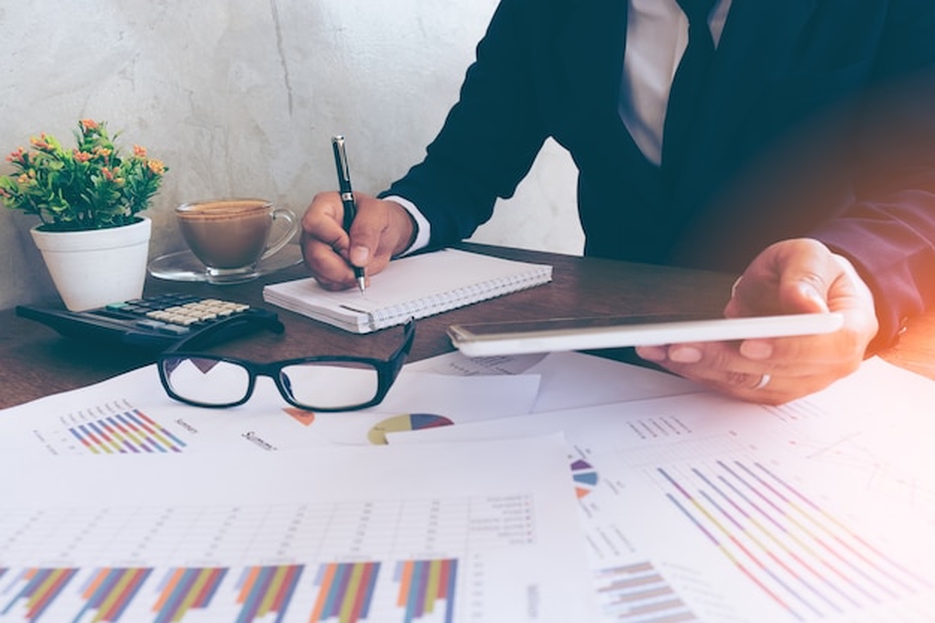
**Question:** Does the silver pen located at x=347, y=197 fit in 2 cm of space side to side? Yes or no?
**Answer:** Yes.

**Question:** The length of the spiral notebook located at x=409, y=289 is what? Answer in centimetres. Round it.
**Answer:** 21 cm.

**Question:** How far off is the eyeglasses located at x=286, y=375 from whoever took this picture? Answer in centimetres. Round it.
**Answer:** 55 cm.

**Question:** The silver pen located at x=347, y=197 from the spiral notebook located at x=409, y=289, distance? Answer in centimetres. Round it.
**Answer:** 11 cm.

